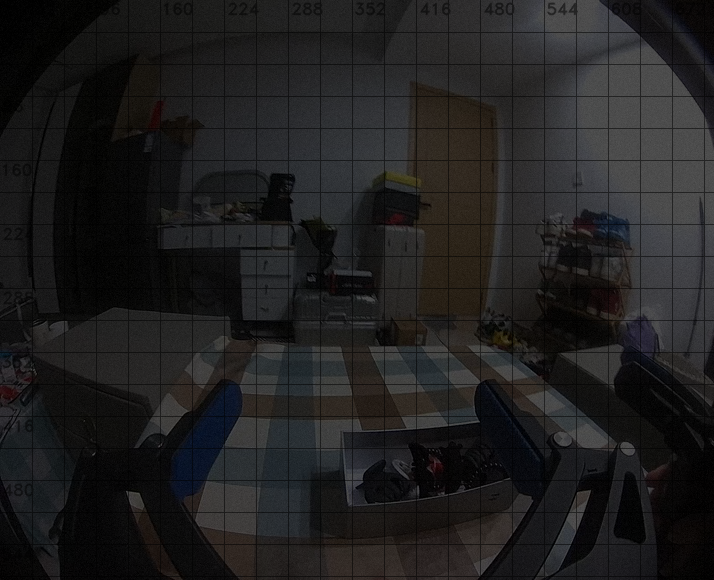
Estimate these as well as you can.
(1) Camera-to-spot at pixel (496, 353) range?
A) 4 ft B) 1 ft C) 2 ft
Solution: C
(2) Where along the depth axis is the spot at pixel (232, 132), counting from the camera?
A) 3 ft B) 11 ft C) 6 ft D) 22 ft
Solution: C
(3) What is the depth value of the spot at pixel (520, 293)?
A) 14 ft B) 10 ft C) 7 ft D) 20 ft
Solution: C
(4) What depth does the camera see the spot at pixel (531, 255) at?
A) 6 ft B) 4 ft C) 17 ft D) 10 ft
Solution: A
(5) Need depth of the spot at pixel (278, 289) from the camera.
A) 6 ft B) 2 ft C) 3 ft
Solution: A
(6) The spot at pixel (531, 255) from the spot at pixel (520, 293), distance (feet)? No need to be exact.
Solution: 1 ft
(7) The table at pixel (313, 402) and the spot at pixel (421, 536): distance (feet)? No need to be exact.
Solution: 1 ft
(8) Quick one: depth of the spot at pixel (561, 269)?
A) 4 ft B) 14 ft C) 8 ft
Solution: A
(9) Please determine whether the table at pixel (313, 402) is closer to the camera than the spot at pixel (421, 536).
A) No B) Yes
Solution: A
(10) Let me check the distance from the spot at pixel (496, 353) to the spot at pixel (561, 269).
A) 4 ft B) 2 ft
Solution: A
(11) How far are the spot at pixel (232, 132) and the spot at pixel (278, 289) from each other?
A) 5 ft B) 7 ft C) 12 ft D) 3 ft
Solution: A
